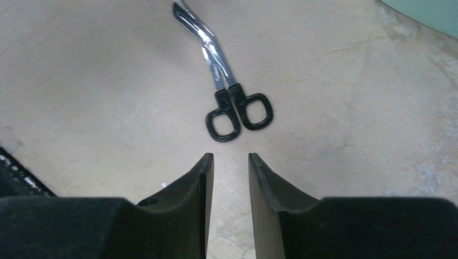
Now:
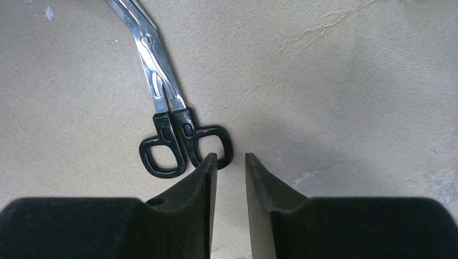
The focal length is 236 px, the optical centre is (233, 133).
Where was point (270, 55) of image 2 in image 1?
[310, 61]
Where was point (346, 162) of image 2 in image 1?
[355, 146]
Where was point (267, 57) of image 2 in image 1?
[308, 62]
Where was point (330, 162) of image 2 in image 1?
[343, 144]
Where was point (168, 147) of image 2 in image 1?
[226, 115]
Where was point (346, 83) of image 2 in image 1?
[357, 86]
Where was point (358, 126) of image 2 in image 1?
[365, 118]
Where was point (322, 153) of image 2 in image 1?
[338, 136]
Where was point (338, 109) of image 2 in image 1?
[351, 103]
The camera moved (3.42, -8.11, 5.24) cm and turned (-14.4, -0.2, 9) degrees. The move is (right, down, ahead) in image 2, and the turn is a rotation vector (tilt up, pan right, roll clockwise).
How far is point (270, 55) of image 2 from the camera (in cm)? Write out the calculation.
Match in image 1: (310, 61)
Lens distortion: small
Without the rotation = (310, 61) rotated by (14.4, 0.2, -9) degrees = (302, -24)
Disparity in y = -24 − 55 = -79 px
Pixels from centre = -24 − 133 = -157 px
Depth = (focal length × move down − pixels from centre × move ahead) / disparity = (236 × (-8.11) − (-157) × 5.24) / (-79) = (-1913.96 − (-822.68)) / (-79) = -1091.28 / (-79) = 13.8 cm
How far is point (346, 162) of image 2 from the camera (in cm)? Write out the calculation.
Match in image 1: (355, 146)
Lens distortion: small
Without the rotation = (355, 146) rotated by (14.4, 0.2, -9) degrees = (355, 66)
Disparity in y = 66 − 162 = -96 px
Pixels from centre = 66 − 133 = -67 px
Depth = (focal length × move down − pixels from centre × move ahead) / disparity = (236 × (-8.11) − (-67) × 5.24) / (-96) = (-1913.96 − (-351.08)) / (-96) = -1562.88 / (-96) = 16.3 cm
